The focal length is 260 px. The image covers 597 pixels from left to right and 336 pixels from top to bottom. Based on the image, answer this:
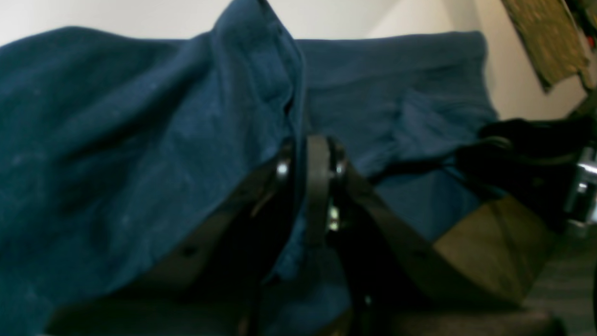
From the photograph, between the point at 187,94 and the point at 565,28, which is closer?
the point at 187,94

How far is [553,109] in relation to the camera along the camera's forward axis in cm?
39.6

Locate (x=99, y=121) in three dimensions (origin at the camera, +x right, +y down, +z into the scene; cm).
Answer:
(-9.9, -2.3, 13.1)

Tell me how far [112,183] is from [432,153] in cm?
21.6

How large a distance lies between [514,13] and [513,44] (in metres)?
0.06

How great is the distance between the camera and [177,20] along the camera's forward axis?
0.545 feet

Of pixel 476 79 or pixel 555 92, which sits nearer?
pixel 476 79

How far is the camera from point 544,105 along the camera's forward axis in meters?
0.38

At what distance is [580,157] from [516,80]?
25.4cm

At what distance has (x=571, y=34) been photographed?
497 mm

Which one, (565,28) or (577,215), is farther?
(565,28)

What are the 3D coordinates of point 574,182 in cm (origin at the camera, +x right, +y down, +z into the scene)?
(18.6, 1.0, 16.7)

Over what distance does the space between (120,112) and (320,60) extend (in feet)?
0.45

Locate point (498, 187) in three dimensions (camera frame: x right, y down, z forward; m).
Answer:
(0.169, 0.016, 0.214)

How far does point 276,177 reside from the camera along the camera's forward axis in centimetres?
9.7

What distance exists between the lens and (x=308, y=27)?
0.21m

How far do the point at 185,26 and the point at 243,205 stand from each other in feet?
0.47

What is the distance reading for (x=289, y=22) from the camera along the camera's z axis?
0.661 feet

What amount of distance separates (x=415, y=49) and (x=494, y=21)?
23.0 centimetres

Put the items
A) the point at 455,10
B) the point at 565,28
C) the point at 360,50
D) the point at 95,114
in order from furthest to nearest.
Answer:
the point at 565,28 → the point at 455,10 → the point at 360,50 → the point at 95,114

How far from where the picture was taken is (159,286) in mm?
52

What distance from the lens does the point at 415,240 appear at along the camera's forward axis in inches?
2.57

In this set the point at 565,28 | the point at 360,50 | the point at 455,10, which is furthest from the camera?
the point at 565,28
